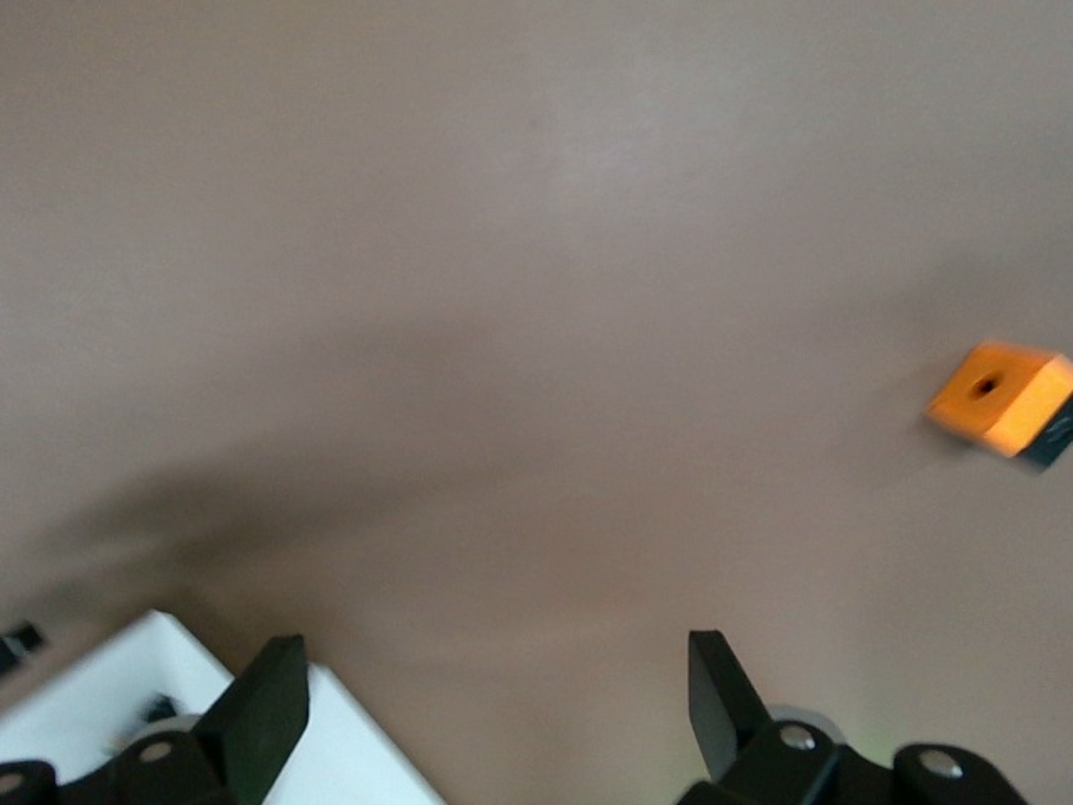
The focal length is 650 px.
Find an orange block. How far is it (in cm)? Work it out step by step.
Pixel: (1008, 393)
Edges: (975, 440), (1034, 349)
Apparent size = √((1034 - 975)² + (440 - 349)²) = 108 px
Physical size ≈ 8.5 cm
Distance = focal length × physical size / apparent size = 650 × 8.5 / 108 = 51.2 cm
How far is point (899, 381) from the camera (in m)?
0.56
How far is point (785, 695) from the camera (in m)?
0.63
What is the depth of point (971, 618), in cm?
62.7
